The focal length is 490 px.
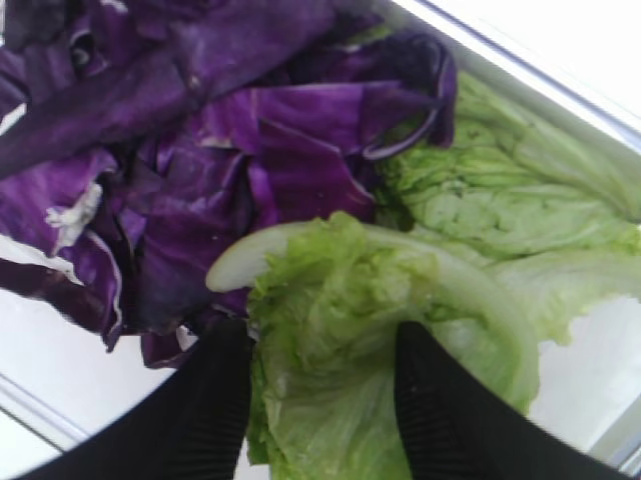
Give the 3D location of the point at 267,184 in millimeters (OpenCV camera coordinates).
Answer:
(-15, -11, 129)

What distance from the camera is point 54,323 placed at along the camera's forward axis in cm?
17.5

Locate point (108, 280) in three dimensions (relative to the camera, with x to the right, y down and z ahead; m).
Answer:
(-0.065, 0.017, 0.148)

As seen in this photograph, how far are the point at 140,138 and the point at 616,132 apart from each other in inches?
4.61

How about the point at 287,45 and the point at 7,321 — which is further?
the point at 7,321

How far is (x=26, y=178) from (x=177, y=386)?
8.5 centimetres

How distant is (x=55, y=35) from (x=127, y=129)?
32mm

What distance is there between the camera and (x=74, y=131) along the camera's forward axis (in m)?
0.13

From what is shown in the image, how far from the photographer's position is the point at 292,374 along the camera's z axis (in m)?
0.13

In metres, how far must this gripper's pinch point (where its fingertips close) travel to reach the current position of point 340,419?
0.02

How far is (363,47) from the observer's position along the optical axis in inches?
4.64

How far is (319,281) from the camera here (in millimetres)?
125

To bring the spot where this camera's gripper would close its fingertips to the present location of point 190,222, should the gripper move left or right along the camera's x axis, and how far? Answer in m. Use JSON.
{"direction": "left", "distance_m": 0.037}

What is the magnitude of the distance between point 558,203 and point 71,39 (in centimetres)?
13.0

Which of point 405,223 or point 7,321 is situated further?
point 7,321

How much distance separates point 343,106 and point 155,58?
4.8 cm

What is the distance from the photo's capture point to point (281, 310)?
0.451 feet

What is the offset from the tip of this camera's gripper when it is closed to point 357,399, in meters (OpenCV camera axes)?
(0.009, 0.012, 0.008)

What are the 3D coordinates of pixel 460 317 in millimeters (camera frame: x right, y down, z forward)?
(34, 23, 123)

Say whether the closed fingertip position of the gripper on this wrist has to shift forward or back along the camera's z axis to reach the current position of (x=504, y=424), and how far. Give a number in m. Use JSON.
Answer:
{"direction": "back", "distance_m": 0.045}

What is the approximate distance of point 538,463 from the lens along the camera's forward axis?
2.52 inches

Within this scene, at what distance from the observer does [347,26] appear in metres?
0.11

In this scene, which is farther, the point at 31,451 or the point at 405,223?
the point at 31,451

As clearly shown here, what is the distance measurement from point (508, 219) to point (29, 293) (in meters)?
0.14

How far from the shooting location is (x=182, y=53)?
0.384 feet

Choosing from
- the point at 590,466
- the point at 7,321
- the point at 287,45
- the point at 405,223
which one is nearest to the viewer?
the point at 590,466

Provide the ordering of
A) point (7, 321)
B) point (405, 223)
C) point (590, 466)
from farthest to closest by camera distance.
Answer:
point (7, 321)
point (405, 223)
point (590, 466)
